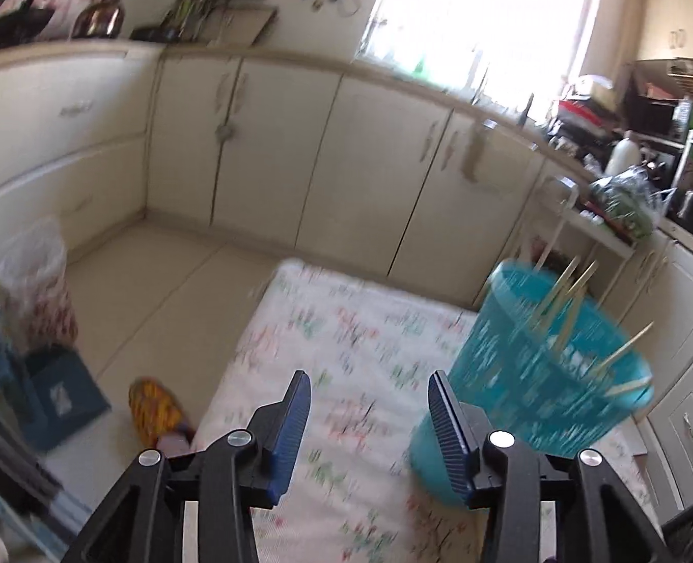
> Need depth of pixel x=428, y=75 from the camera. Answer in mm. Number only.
1260
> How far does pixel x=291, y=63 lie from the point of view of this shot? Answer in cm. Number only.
84
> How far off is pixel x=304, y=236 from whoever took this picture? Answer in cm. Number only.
116
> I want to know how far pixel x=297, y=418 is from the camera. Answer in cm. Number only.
9
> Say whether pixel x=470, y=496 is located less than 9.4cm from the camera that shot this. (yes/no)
Yes.
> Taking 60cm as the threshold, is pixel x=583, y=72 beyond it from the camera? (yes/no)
Yes.
